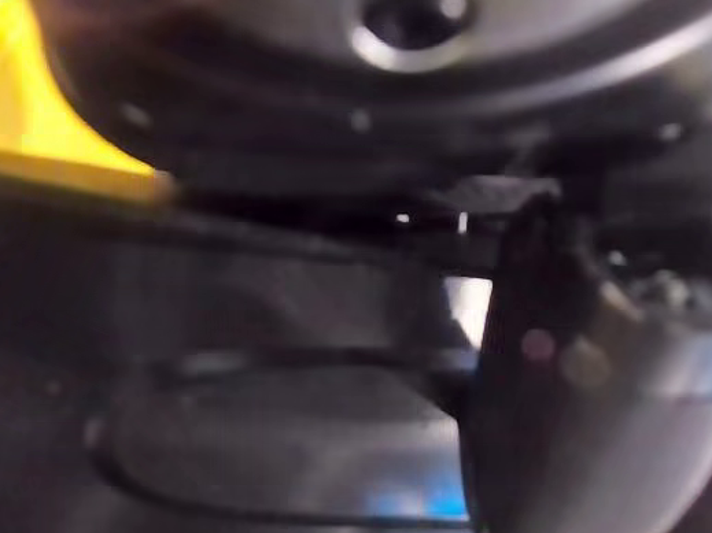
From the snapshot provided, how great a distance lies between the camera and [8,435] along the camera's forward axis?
0.215 ft

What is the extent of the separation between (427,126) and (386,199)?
1.3cm

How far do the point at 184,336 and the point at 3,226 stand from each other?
28mm

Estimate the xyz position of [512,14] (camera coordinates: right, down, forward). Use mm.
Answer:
(13, -21, 36)

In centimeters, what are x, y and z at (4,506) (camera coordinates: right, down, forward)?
(-5.7, 3.9, 6.6)

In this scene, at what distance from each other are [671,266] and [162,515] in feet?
0.283

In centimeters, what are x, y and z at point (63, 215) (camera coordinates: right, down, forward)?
(-4.1, -0.7, 6.3)

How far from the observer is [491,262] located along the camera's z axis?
0.221ft

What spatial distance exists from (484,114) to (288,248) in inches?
1.42

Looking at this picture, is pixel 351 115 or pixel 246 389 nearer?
pixel 351 115

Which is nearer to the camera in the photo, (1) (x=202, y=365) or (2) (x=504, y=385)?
(2) (x=504, y=385)

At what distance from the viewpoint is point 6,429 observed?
65 millimetres

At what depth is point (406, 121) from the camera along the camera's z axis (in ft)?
0.139

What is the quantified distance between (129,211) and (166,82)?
0.080ft

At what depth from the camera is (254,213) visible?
6.4 cm

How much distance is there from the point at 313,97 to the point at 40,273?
0.164ft

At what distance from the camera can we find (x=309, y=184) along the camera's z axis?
51 millimetres

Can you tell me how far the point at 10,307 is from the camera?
2.49 inches

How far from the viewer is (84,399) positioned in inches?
2.65

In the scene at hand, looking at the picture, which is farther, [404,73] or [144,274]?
[144,274]

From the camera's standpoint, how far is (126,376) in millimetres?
68
